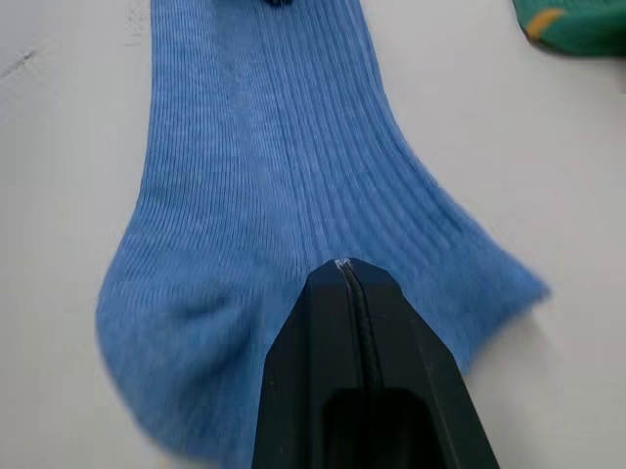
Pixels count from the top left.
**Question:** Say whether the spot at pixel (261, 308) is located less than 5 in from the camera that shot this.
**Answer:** yes

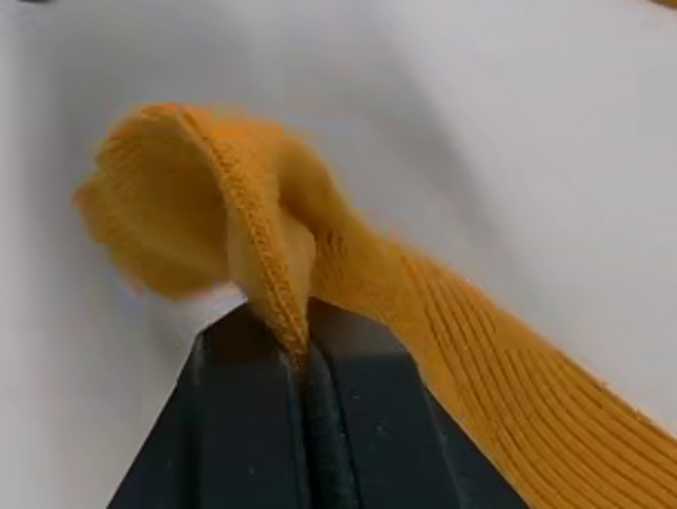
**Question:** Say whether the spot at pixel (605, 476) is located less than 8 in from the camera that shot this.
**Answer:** yes

